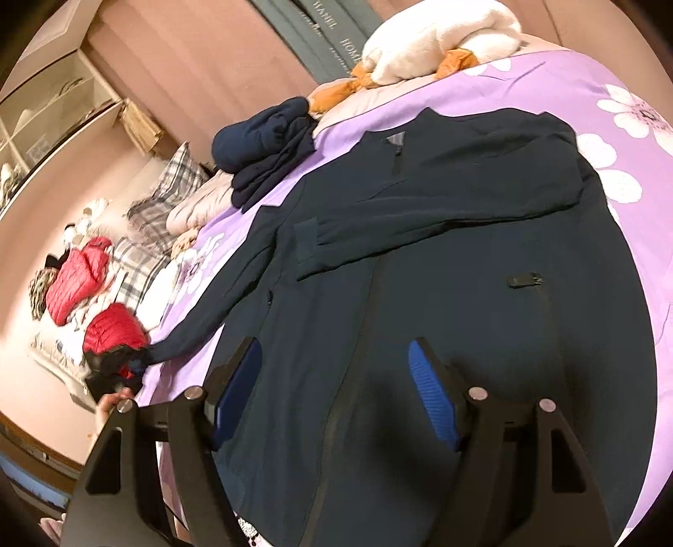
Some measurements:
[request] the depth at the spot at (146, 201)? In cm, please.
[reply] 92.5 cm
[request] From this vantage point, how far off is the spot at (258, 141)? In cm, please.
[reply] 58.4 cm
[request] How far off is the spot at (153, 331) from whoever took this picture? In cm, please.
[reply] 63.1 cm
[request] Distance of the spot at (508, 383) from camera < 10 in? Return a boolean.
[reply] true
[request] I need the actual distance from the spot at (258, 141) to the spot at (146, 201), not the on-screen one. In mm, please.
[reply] 765 mm
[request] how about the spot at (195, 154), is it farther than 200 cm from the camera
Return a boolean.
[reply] false
